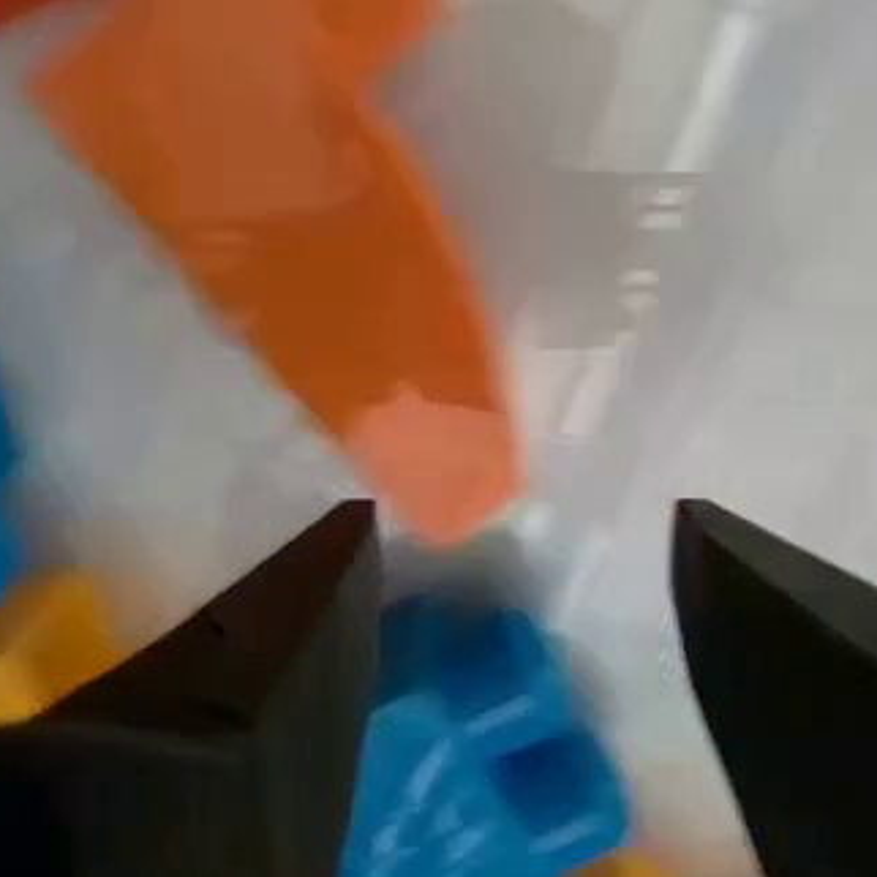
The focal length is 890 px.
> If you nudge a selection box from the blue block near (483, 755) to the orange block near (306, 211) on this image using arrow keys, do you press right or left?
left
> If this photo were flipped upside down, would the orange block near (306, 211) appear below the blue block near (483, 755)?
yes
